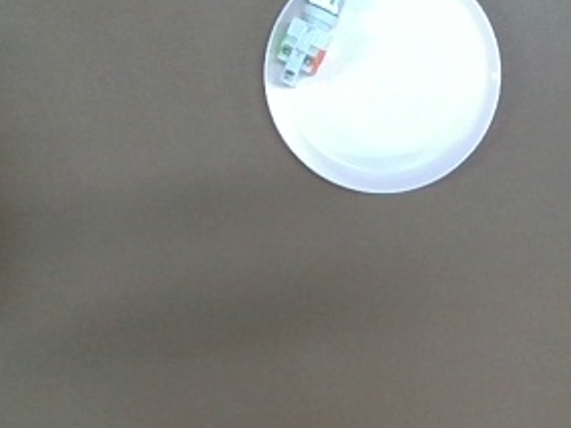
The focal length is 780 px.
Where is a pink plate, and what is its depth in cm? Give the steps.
Pixel: (421, 127)
Opposite edges: (264, 74), (499, 74)
Apparent span = 499 - 264 = 235 px
Physical span: about 18.4 cm
Distance = focal length * physical span / apparent span = 780 * 18.4 / 235 = 61.1 cm
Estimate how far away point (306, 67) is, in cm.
59.1
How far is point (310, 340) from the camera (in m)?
0.657
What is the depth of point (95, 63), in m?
0.626
